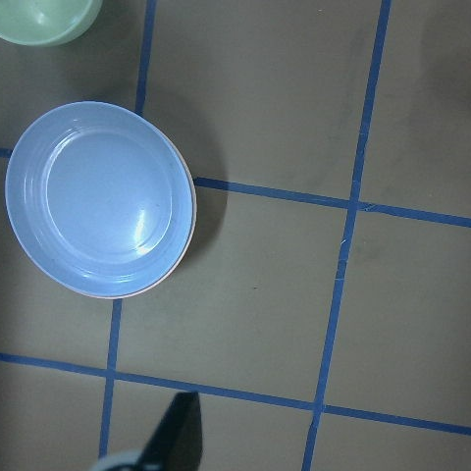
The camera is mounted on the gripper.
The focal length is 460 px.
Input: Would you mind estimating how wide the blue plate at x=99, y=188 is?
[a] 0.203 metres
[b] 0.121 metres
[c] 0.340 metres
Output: a
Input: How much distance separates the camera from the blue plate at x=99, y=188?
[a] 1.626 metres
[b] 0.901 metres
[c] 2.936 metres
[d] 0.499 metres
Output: d
